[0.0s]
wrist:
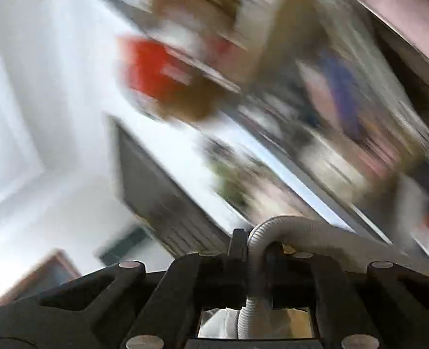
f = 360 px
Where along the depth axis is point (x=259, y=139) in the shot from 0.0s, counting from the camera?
Roughly 67.6 centimeters

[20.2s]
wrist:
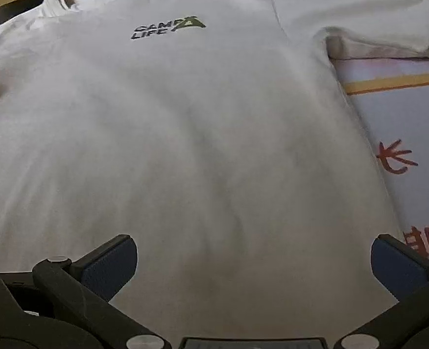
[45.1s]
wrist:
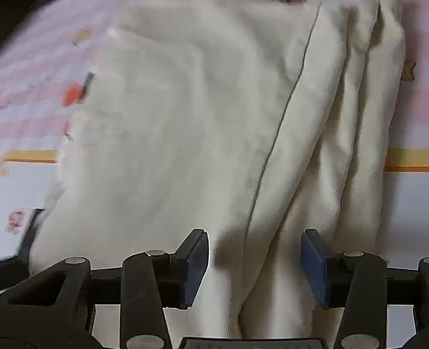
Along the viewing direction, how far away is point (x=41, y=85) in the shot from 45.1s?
Roughly 43.3 centimeters

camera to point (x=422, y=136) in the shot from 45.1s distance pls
Roughly 18.2 centimeters

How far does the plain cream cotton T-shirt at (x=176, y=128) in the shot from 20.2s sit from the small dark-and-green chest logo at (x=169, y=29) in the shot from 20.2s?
Roughly 15.7 centimeters

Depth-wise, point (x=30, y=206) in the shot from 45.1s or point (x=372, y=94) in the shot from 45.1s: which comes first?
Point (x=372, y=94) in the shot from 45.1s

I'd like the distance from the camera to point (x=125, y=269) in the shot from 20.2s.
Roughly 11.8 centimeters

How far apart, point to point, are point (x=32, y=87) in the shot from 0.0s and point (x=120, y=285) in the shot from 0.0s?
Roughly 237.5 centimeters

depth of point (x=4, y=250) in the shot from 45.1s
Roughly 30.1 centimeters

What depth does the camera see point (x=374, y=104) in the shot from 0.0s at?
Roughly 53.6 centimeters

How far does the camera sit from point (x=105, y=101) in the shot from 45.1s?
Roughly 26.9 centimeters

